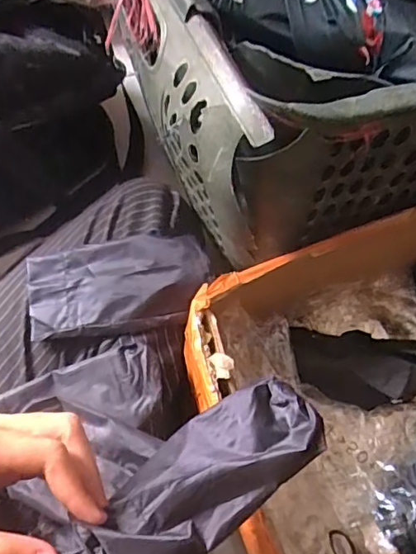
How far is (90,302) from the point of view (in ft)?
1.507

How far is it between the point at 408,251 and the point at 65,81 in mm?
367

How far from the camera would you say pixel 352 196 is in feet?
1.431

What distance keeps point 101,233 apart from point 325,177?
21.4cm

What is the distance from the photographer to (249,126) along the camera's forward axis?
0.319m

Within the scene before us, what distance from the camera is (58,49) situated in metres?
0.512

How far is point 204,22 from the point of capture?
337 mm

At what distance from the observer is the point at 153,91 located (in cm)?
41.0

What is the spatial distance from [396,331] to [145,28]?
1.313ft

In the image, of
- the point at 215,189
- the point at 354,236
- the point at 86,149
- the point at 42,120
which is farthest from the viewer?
the point at 86,149

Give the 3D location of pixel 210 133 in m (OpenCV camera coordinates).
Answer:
(0.002, -0.091, 0.345)

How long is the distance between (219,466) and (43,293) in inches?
9.38

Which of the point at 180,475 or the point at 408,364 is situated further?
the point at 408,364

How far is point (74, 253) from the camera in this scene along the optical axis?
0.477 meters

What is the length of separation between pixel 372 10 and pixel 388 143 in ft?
0.288

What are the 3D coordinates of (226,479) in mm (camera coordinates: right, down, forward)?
(10, 114, 302)

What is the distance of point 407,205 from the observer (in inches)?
18.40

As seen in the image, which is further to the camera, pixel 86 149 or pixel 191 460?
pixel 86 149

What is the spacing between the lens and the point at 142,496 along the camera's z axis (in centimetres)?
29.0

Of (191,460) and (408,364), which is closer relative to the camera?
(191,460)

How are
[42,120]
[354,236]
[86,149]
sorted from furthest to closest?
[86,149] → [42,120] → [354,236]

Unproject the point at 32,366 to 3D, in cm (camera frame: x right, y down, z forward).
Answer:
(-14.8, 7.6, 45.3)

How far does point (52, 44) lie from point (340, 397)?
438 mm
